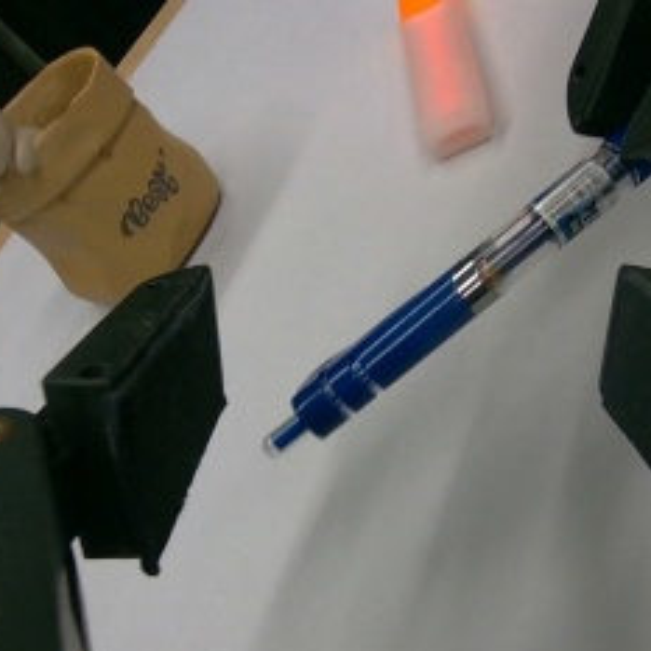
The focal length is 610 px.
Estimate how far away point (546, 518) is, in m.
0.14
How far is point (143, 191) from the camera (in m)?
0.24
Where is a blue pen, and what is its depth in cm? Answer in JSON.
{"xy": [571, 202], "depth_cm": 12.2}
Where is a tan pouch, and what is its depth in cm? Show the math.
Location: (113, 202)
Opposite edges: (35, 245), (156, 124)
Size in pixels = √((156 − 35)² + (245 − 124)²) = 171 px
Physical size ≈ 6.9 cm
Depth = focal length × physical size ÷ size in pixels = 610 × 6.9 ÷ 171 = 24.6 cm
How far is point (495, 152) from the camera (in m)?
0.21
